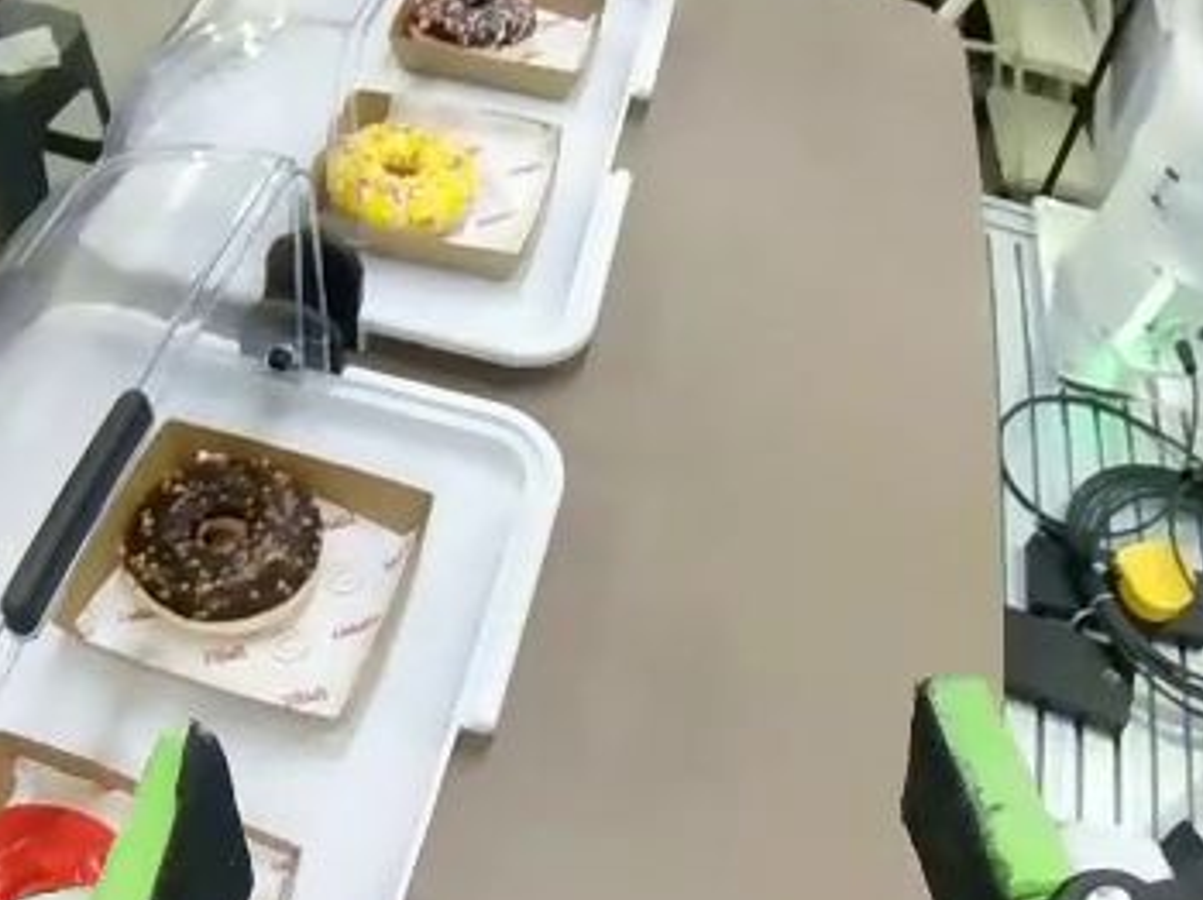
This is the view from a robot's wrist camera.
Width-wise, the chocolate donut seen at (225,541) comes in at 3.7 inches.
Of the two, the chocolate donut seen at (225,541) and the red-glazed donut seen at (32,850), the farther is the chocolate donut.
